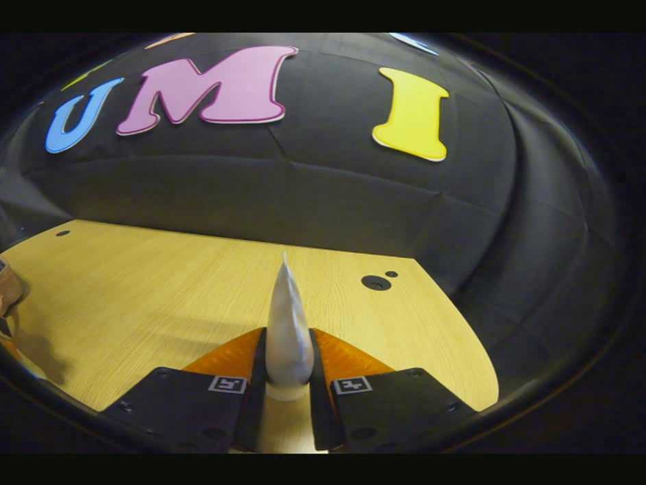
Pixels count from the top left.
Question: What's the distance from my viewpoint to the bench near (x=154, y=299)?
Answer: Estimated at 21.2 centimetres.

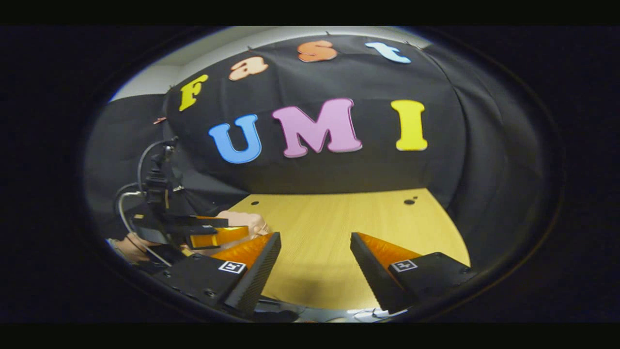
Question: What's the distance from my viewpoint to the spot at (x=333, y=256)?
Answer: Estimated at 42.6 centimetres.

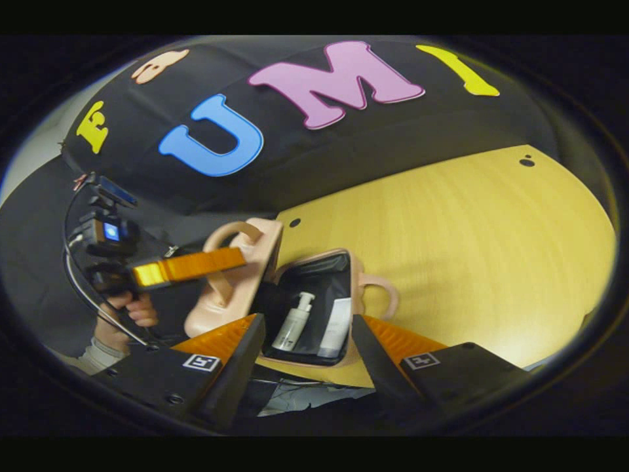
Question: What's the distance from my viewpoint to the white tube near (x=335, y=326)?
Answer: Estimated at 29.0 centimetres.

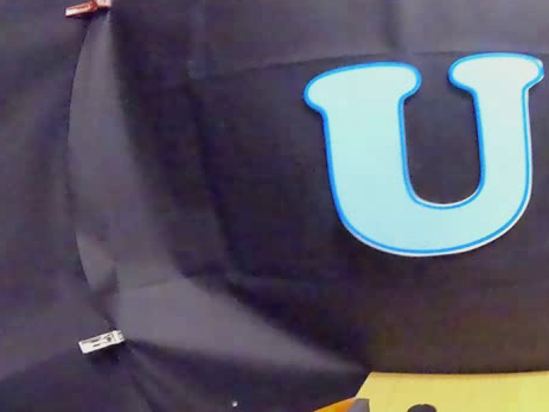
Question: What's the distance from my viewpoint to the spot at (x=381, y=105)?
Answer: Estimated at 51.8 centimetres.

